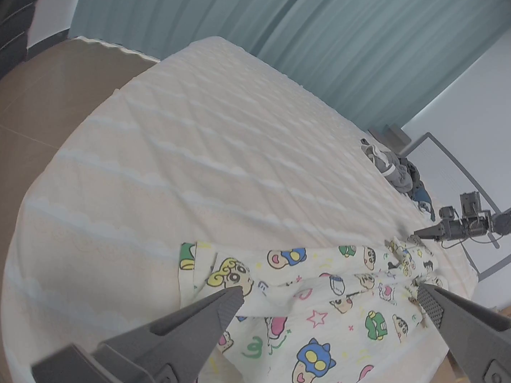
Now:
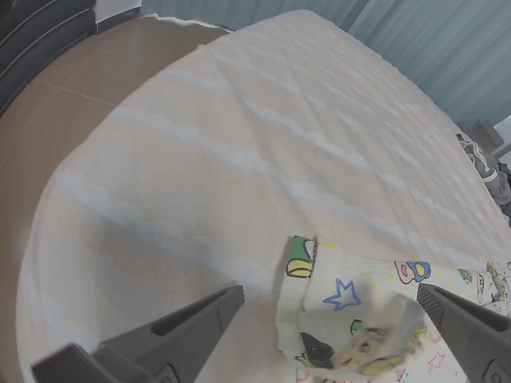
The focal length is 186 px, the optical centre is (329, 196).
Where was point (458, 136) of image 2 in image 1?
[362, 140]
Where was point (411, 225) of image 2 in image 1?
[286, 214]
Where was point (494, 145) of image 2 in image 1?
[402, 144]
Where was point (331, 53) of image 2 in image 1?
[230, 82]
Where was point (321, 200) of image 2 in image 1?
[205, 202]
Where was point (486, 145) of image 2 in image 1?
[395, 146]
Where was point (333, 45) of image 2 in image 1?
[234, 74]
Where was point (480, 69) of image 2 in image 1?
[382, 79]
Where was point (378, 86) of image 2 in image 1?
[273, 108]
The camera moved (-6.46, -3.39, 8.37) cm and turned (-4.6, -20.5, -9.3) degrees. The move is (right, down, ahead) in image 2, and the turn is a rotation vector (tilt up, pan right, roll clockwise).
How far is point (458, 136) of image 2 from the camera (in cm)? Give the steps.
In image 1: (362, 140)
Lens distortion: too large to triangulate
Depth ≈ 91.6 cm
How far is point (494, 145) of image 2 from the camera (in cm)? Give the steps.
In image 1: (402, 144)
Lens distortion: too large to triangulate
Depth ≈ 147.2 cm
